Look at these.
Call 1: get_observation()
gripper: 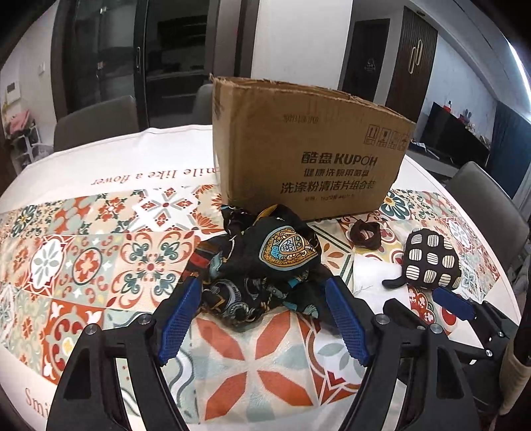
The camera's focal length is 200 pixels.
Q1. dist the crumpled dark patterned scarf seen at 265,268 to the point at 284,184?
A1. 93 millimeters.

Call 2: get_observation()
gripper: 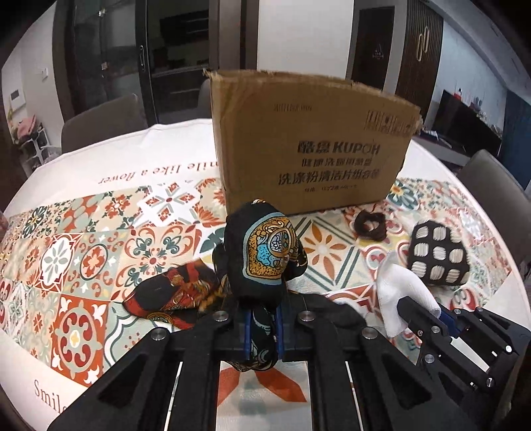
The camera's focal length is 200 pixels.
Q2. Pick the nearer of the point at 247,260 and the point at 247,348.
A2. The point at 247,348.

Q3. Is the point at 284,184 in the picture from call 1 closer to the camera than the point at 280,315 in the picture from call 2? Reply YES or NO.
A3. NO.

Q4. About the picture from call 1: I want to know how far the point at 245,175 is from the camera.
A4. 175 millimeters.

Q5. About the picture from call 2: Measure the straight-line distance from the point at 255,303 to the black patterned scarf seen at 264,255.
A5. 23 millimeters.

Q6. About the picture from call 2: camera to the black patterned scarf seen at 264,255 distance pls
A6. 89 millimeters.

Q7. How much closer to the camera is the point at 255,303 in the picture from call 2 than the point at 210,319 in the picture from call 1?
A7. 67 millimeters.

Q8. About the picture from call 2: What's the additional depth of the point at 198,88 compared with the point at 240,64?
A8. 1482 millimeters.

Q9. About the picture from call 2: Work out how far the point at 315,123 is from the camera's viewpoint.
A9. 156 millimeters.

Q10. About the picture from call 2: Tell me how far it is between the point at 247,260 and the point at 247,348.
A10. 38 millimeters.

